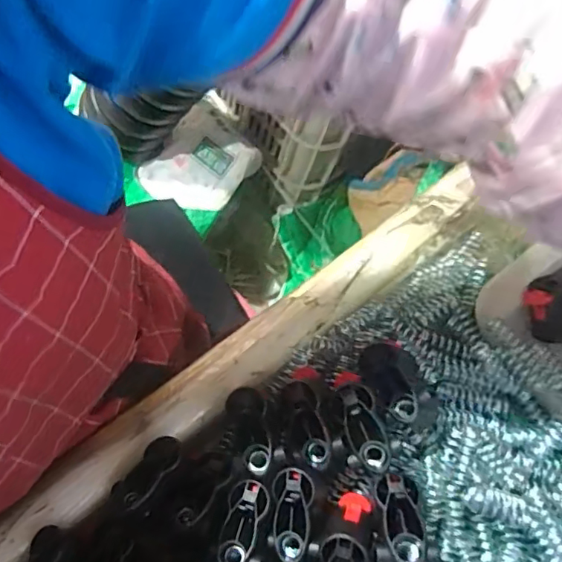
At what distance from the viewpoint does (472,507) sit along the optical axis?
0.408 m

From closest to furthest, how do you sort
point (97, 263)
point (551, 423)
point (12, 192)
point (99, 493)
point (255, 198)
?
point (12, 192), point (97, 263), point (99, 493), point (551, 423), point (255, 198)

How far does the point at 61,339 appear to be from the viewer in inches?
11.35

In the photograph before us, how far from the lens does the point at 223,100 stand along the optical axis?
93.4 centimetres

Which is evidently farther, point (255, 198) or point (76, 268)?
point (255, 198)

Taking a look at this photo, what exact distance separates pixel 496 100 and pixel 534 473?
29.6 centimetres

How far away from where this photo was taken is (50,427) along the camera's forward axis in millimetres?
332

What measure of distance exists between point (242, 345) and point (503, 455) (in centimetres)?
20.9

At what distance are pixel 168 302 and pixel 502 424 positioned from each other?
288 mm

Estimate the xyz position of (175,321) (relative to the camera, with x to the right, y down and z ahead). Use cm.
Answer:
(-9.8, 3.9, 49.4)

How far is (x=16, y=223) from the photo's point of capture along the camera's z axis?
231 millimetres

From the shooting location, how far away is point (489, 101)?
256 millimetres

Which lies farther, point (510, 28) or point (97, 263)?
point (97, 263)

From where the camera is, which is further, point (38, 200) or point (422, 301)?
point (422, 301)

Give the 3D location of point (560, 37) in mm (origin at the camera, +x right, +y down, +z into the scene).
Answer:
(96, -84, 244)

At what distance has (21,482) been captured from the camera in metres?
0.331

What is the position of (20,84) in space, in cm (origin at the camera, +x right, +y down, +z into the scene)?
(-9.4, -6.9, 19.4)

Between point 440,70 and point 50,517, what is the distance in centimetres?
33.9

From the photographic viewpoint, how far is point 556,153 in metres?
0.261

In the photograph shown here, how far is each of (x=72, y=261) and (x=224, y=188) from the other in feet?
1.938

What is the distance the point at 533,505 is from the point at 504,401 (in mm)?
82

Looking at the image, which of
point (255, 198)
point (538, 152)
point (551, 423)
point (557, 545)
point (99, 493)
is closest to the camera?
point (538, 152)

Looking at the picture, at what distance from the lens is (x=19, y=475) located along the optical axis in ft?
1.068
